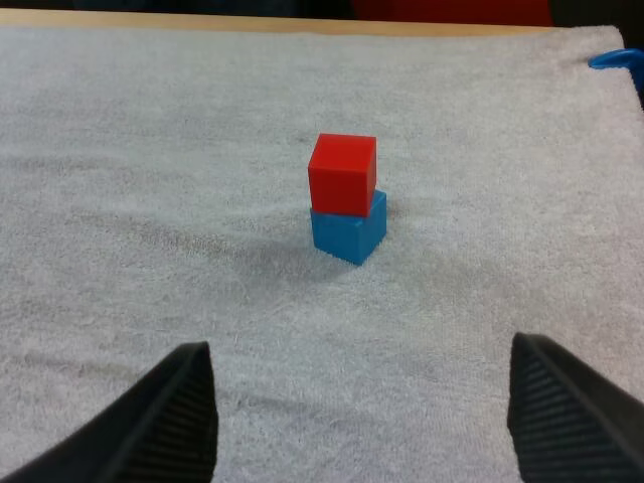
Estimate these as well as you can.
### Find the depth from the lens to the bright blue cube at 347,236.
42.4 cm.

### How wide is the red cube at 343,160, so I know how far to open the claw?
4.6 cm.

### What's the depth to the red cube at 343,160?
40.0 cm.

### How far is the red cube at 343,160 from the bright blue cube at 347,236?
5.5 cm.

